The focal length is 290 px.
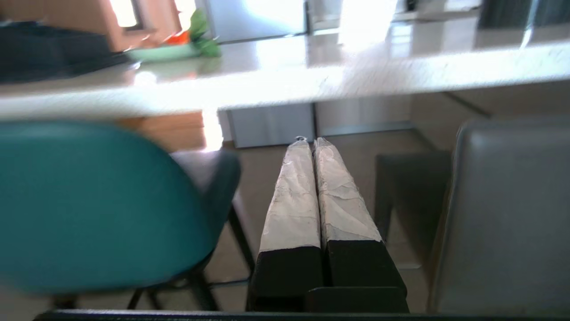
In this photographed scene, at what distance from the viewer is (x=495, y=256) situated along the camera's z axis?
34.3cm

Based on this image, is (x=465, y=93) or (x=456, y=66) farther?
(x=465, y=93)

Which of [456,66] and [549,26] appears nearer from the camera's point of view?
[456,66]

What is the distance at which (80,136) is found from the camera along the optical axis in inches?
12.10

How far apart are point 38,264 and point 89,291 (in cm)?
9.4

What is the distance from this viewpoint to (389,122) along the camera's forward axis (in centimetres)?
231.0

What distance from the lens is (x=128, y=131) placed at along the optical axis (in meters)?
0.33

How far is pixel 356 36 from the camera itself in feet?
1.73

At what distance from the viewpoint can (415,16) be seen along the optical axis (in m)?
2.16

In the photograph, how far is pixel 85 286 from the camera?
474 mm

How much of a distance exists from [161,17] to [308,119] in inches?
123.05

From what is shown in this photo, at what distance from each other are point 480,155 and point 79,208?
47.3cm

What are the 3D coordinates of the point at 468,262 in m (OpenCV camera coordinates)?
(0.224, 0.121, 0.352)

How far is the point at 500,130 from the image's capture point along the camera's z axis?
0.916 feet

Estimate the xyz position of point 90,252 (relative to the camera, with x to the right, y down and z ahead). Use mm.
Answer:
(-288, 129, 419)

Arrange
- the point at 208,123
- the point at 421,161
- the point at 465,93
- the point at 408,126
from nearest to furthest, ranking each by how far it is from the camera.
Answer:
the point at 421,161 < the point at 465,93 < the point at 408,126 < the point at 208,123

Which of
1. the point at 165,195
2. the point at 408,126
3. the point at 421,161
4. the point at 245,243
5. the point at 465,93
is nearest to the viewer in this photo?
the point at 165,195

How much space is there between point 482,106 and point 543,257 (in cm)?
117.9

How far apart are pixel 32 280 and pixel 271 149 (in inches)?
72.69

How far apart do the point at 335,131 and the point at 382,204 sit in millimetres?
1643

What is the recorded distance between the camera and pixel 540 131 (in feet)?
0.90

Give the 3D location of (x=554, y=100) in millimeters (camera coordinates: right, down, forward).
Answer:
(849, -200, 905)

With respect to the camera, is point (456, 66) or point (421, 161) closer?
point (456, 66)
